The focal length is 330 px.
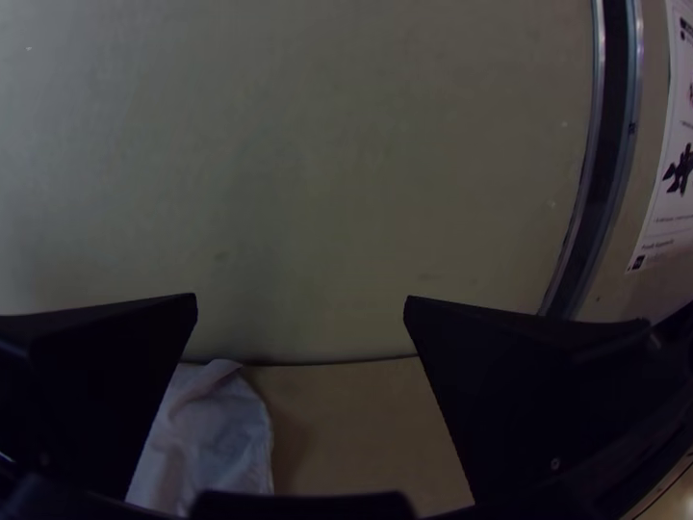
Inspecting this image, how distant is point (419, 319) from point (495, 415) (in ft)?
0.139

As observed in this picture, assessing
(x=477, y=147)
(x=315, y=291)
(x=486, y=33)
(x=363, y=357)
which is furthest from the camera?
(x=363, y=357)

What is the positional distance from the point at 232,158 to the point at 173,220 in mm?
108

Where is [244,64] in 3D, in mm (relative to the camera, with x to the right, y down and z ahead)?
(-93, -186, 264)

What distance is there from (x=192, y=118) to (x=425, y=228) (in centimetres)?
28.7

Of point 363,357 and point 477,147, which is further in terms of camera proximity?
point 363,357

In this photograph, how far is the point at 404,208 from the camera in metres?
0.366

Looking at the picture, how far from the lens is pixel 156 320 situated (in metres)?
0.075

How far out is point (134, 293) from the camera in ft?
1.312

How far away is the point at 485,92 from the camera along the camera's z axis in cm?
30.1

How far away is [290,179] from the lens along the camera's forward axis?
0.335 m

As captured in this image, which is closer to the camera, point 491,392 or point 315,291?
point 491,392

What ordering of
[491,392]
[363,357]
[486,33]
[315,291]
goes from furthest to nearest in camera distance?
[363,357] > [315,291] > [486,33] > [491,392]

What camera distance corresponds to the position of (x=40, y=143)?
0.867 feet

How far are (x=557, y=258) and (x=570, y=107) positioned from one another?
8.97 inches

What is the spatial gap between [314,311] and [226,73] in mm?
307

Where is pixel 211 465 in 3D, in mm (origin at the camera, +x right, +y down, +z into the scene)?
(-150, 256, 320)

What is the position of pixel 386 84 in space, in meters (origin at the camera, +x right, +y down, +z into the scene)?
(0.044, -0.169, 0.290)

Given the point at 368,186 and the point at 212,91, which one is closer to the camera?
the point at 212,91

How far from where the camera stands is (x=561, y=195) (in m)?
0.381

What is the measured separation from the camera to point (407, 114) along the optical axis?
308 millimetres

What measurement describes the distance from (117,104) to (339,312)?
0.374 metres

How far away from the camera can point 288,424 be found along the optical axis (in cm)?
38.6
